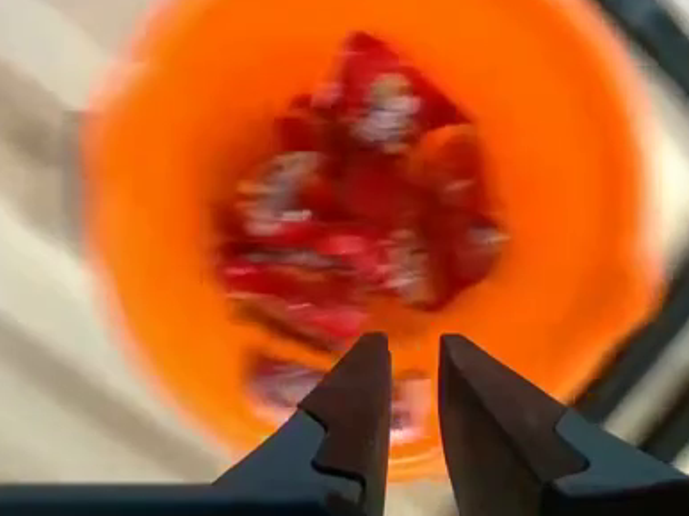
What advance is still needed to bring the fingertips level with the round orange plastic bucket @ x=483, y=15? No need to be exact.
0.10 meters
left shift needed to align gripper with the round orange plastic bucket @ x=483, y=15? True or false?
False
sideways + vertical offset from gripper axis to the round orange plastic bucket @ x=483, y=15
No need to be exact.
0.02 meters right, 0.07 meters up
